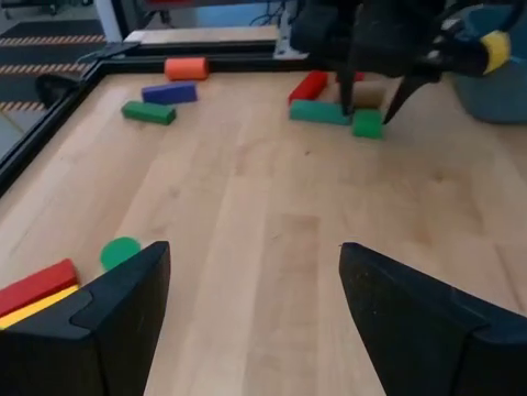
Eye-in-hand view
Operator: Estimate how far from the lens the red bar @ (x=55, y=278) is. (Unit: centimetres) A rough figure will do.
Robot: approx. 30 cm
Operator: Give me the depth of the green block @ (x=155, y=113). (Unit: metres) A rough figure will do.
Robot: approx. 0.46 m
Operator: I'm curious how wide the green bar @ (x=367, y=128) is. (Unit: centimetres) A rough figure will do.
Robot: approx. 3 cm
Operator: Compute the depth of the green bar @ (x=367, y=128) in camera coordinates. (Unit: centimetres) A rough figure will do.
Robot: approx. 40 cm
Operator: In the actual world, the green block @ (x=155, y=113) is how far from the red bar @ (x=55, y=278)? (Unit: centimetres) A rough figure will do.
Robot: approx. 25 cm
